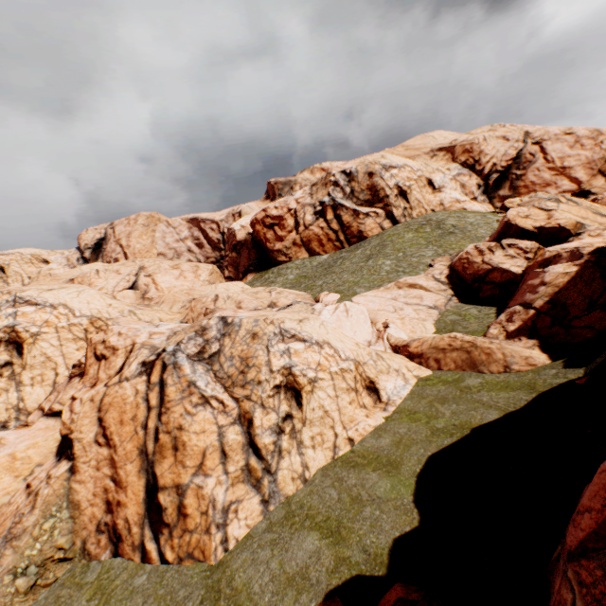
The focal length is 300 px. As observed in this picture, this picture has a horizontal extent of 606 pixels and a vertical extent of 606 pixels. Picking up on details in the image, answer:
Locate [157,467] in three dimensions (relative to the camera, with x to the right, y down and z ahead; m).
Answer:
(-5.79, 6.55, 12.08)

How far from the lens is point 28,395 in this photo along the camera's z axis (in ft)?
79.7

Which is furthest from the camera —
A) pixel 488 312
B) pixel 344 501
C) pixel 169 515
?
pixel 488 312

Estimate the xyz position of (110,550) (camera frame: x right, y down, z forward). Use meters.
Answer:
(-7.69, 9.88, 12.09)

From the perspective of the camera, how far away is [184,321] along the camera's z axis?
31.0 metres

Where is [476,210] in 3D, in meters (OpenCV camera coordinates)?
(32.09, -17.05, 55.97)

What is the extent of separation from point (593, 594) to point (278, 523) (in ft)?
29.3

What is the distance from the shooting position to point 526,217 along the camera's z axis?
24.9m

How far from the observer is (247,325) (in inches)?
582

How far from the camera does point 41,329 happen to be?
25734 millimetres

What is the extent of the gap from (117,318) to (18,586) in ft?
70.4

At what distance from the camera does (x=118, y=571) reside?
1130 centimetres

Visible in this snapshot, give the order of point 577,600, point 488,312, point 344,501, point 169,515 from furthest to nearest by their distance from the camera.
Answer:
point 488,312
point 169,515
point 344,501
point 577,600

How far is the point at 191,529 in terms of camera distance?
35.8 feet

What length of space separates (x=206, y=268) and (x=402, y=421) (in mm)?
41306

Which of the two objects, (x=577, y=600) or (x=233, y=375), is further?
(x=233, y=375)

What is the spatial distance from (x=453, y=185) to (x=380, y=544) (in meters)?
64.3

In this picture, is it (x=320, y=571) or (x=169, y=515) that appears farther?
(x=169, y=515)

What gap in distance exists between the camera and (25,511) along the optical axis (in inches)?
478

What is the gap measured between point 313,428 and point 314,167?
7272cm

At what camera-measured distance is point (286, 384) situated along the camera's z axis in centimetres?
1326

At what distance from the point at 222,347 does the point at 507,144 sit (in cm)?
6932

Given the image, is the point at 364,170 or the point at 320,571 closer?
the point at 320,571
